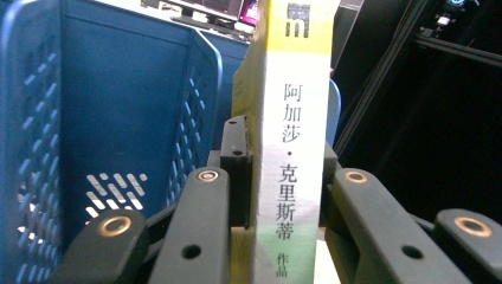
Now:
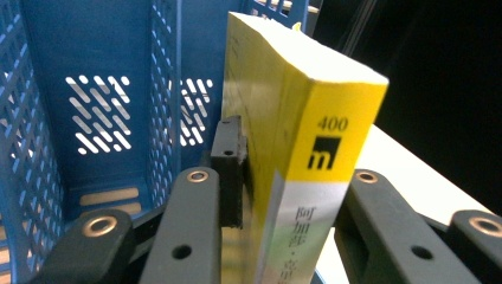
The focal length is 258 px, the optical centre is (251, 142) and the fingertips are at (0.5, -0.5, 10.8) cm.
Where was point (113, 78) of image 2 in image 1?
[131, 175]
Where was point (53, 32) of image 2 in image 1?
[84, 140]
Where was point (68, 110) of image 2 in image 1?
[83, 202]
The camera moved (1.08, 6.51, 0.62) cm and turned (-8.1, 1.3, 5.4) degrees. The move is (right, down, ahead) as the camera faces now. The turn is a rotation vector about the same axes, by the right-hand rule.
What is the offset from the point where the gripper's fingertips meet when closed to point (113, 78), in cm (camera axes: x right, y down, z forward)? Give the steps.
Match in image 1: (131, 175)
Lens distortion: small
With the camera's turn undone = (131, 175) rotated by (8.1, -1.3, -5.4) degrees = (127, 150)
Disparity in y = 150 - 78 = 72 px
Pixels from centre = 150 - 142 = 8 px
Depth = (focal length · move down - pixels from centre · move ahead) / disparity = (258 · 6.51 - 8 · 0.62) / 72 = (1679.58 - 4.96) / 72 = 1674.62 / 72 = 23.3 cm
Right of the camera = (x - centre x) · depth / focal length = (113 - 251) · 23.3 / 258 = -12.5 cm
Down from the camera = (y - centre y) · depth / focal length = (78 - 142) · 23.3 / 258 = -5.8 cm
Offset = (right, down, depth) - fingertips = (-12.5, -5.8, 23.3) - (0.5, -0.5, 10.8) = (-13.0, -5.3, 12.5) cm
Would the fingertips close on that exact spot? no
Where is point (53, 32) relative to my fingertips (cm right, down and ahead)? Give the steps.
Match in image 1: (84, 140)
Lens distortion: small
With the camera's turn undone = (84, 140) rotated by (8.1, -1.3, -5.4) degrees = (73, 119)
Disparity in y = 119 - 32 = 87 px
Pixels from centre = 119 - 142 = -23 px
Depth = (focal length · move down - pixels from centre · move ahead) / disparity = (258 · 6.51 - (-23) · 0.62) / 87 = (1679.58 - (-14.26)) / 87 = 1693.84 / 87 = 19.5 cm
Right of the camera ≈ -15.1 cm
Down from the camera ≈ -8.4 cm
Offset = (right, down, depth) - fingertips = (-15.1, -8.4, 19.5) - (0.5, -0.5, 10.8) = (-15.6, -7.9, 8.7) cm
Would the fingertips close on that exact spot? no
